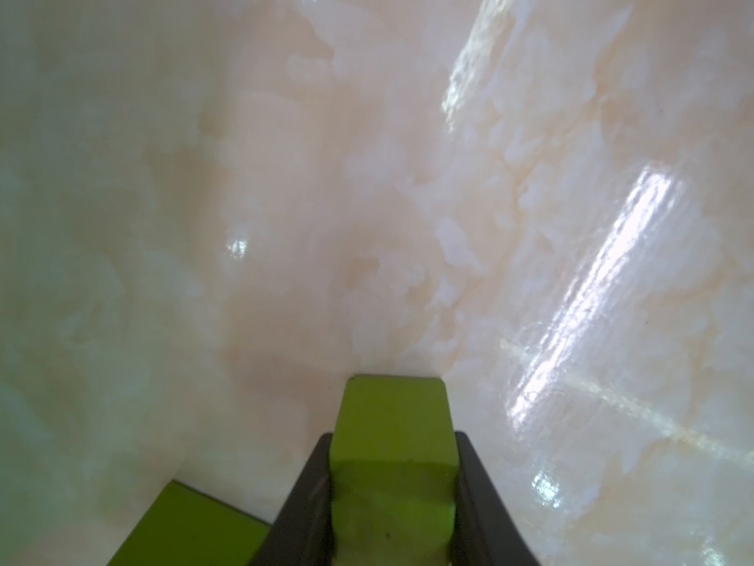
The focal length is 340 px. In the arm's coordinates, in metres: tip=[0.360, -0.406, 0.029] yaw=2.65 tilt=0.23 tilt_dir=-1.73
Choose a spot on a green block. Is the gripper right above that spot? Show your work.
Green block: pixel (393, 444)
Going straight down, the gripper lands at: (391, 448)
Error right in the picture ~ 0.001 m
Error up in the picture ~ 0.012 m
Picture right, in the arm's axes = (cos(yaw), sin(yaw)) = (cos(2.65), sin(2.65)) = (-0.882, 0.472)
Picture up, in the arm's axes = (-sin(yaw), cos(yaw)) = (-0.472, -0.882)
Move = error right * picture right + error up * picture up = 0.001 * (-0.882, 0.472) + 0.012 * (-0.472, -0.882) = (-0.007, -0.010) m
Target = tip + move = (0.360, -0.406) + (-0.007, -0.010) = (0.353, -0.416) m
Distance to move = sqrt((-0.007)**2 + (-0.010)**2) = 0.012 m
Lined up (within 0.02 m)? 0.012 < 0.02, so yes
